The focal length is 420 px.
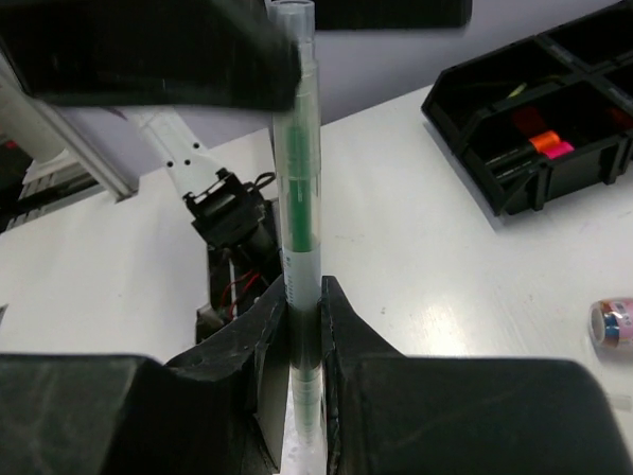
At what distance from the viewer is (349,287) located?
0.520 meters

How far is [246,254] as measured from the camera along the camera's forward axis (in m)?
0.543

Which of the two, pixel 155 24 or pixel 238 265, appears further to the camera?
pixel 238 265

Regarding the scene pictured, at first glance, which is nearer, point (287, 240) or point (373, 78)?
point (287, 240)

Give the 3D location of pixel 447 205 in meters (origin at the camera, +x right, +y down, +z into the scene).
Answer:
(0.174, -0.043, 0.547)

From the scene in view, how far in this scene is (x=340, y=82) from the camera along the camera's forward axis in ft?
2.407

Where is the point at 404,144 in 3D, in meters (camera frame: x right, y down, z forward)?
(0.137, -0.145, 0.644)

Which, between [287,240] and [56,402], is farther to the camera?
[287,240]

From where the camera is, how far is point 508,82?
2.043ft

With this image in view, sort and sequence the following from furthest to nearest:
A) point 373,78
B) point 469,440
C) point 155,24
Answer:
point 373,78 → point 155,24 → point 469,440

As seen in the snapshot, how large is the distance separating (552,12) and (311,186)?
2.742 feet

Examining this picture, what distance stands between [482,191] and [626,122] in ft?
0.558

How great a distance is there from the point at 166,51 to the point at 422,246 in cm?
47.0

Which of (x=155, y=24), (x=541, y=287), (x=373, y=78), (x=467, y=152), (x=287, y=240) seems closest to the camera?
(x=155, y=24)

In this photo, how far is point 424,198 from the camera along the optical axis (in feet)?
1.858

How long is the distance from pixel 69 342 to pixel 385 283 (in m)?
0.468

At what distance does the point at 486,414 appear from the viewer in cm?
3.1

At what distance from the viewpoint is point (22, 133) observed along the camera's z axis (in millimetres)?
940

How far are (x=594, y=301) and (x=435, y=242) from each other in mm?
180

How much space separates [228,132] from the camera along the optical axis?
0.770 metres

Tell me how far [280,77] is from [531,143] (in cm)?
56.2

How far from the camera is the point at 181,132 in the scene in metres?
0.456

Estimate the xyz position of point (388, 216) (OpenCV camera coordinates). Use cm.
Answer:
(9.8, -2.8, 56.8)
